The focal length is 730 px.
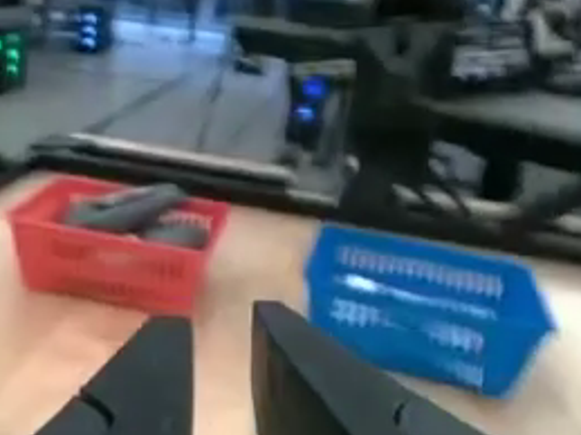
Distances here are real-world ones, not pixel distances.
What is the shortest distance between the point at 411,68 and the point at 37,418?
354 millimetres

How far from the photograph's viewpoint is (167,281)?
0.51 metres

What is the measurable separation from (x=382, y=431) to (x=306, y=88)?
554 millimetres

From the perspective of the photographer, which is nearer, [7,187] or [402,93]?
[402,93]

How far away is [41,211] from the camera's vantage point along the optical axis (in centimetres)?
55.7

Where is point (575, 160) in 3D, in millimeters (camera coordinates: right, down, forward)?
(406, -85, 1158)

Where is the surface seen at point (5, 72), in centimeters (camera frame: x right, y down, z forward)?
(-176.3, -90.2, 425.8)

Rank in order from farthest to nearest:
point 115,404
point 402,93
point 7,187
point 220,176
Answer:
point 220,176
point 7,187
point 402,93
point 115,404

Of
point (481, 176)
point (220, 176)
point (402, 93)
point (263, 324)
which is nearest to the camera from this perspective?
point (263, 324)

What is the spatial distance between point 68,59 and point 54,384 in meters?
4.64

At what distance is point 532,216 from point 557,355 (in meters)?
0.24

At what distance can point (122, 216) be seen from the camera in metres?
0.55

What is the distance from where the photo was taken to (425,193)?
2.593 ft

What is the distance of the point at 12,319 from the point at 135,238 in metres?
0.11

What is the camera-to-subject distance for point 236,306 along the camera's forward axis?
0.56m

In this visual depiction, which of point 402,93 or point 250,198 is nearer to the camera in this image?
point 402,93

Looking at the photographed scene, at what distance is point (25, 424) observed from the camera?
14.77 inches

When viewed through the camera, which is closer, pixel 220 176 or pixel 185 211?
pixel 185 211

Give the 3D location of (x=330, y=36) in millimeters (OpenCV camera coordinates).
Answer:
(29, -143, 589)

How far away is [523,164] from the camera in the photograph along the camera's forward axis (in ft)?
3.97

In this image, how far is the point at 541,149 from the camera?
118.2 cm

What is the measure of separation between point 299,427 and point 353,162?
0.70 metres

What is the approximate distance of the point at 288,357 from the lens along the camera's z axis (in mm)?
88
